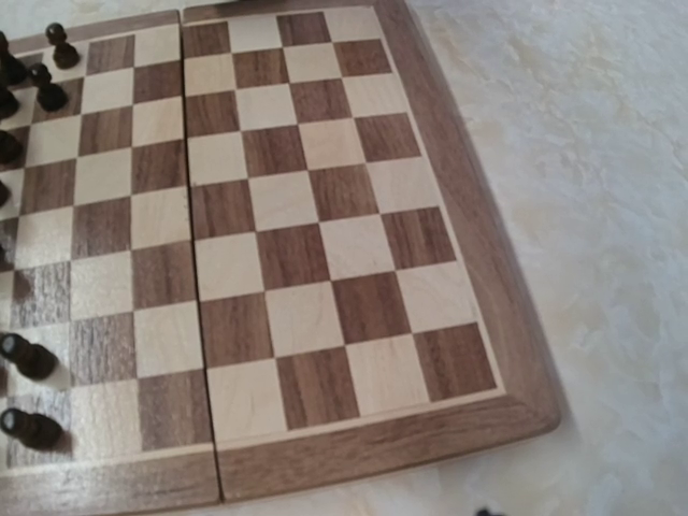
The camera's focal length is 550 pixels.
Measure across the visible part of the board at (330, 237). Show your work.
Actual span ≈ 14.5 cm
Opposite edges: (197, 256), (496, 215)
Span in the image = √((496 − 197)² + (256 − 215)²) = 302 px
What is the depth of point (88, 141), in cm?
27.3
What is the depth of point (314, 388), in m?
0.22
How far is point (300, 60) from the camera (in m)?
0.31
